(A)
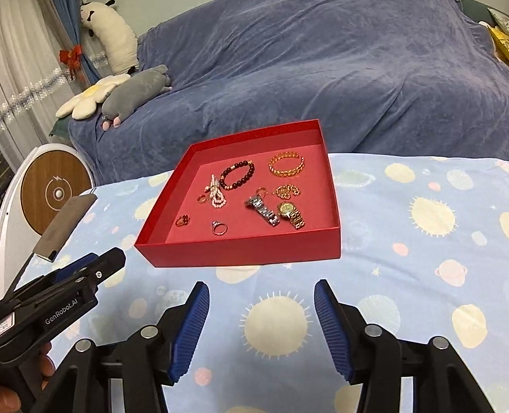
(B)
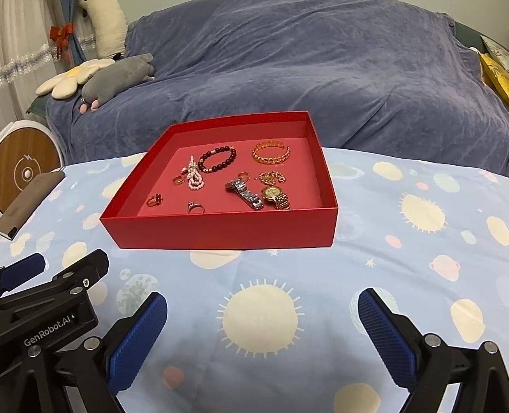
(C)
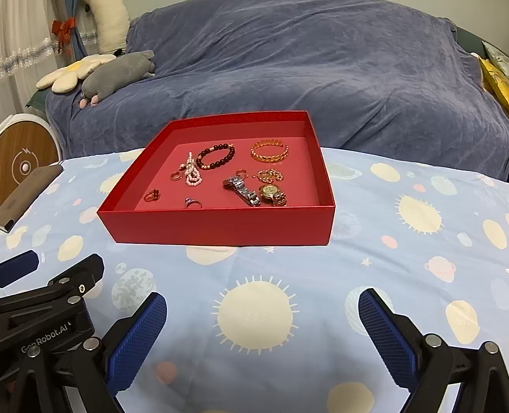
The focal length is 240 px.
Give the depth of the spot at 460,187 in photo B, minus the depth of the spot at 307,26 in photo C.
-0.619m.

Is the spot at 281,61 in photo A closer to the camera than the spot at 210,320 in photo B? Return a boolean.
False

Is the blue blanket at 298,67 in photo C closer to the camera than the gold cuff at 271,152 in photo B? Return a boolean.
False

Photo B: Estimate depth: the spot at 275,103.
0.722m.

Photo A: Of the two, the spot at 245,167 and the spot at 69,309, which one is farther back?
The spot at 245,167.

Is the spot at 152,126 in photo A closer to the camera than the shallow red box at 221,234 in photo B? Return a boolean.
False

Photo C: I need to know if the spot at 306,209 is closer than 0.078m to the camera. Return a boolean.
False

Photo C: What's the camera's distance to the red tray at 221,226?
0.213m.

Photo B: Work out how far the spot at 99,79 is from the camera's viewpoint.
0.878m.

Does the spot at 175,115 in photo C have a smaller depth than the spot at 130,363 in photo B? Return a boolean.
False

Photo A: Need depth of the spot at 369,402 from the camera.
0.041m.

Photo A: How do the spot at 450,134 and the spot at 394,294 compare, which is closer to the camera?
The spot at 394,294.

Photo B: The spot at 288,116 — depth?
0.371m.

